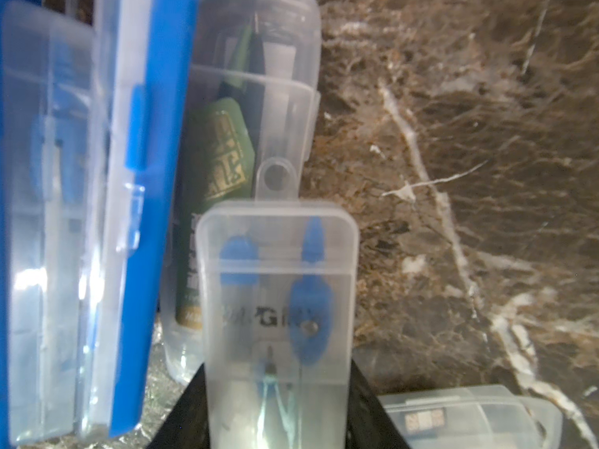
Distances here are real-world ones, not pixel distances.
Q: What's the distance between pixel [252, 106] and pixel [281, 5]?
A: 0.027 metres
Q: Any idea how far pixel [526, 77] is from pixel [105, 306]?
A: 0.137 metres
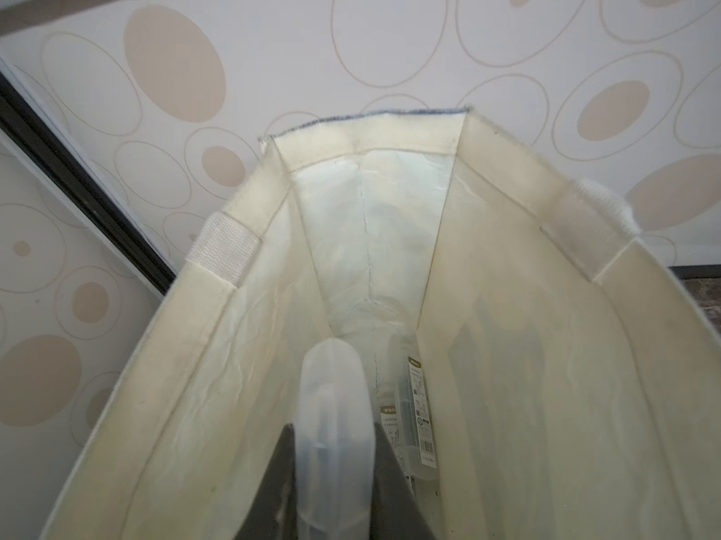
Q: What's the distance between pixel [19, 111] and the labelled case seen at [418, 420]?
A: 0.578 metres
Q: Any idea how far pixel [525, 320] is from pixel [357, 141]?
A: 0.166 metres
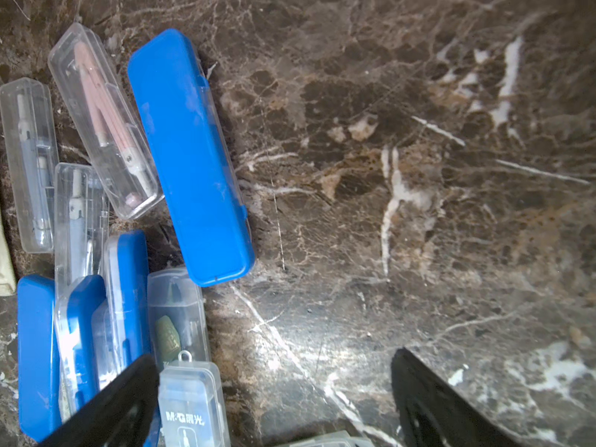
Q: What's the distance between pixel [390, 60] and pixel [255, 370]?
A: 0.207 metres
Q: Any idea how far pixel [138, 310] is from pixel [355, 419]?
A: 0.158 metres
